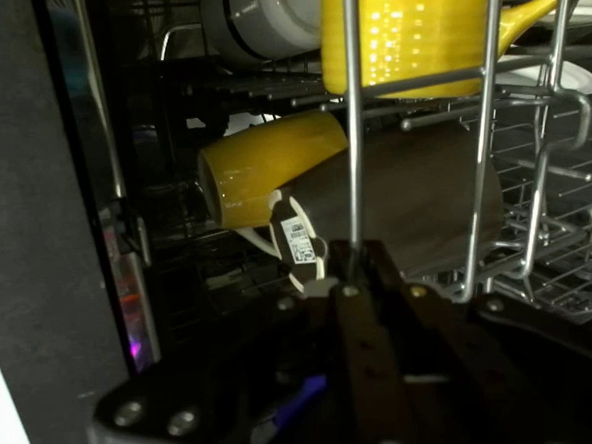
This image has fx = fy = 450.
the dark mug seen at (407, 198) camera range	0.246 metres
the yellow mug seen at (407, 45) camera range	0.210 metres
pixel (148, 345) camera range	0.226 metres
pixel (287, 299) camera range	0.119 metres
